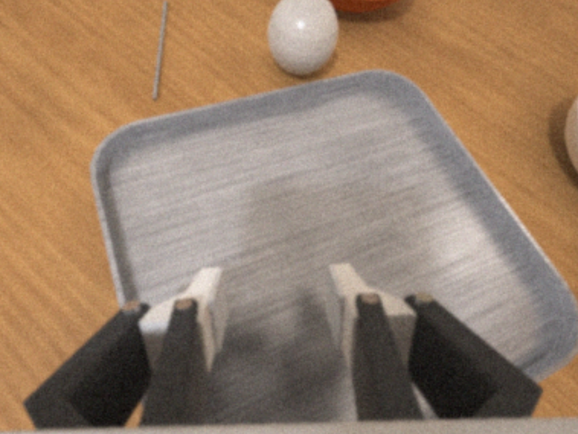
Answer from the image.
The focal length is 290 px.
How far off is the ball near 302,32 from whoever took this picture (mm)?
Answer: I'd say 153 mm.
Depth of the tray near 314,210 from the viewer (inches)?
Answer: Maybe 5.7 in.
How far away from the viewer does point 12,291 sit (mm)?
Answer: Somewhere near 108 mm.
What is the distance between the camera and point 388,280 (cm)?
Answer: Somewhere near 13.5 cm.
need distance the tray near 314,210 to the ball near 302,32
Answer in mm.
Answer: I'd say 92 mm.
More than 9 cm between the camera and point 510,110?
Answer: yes
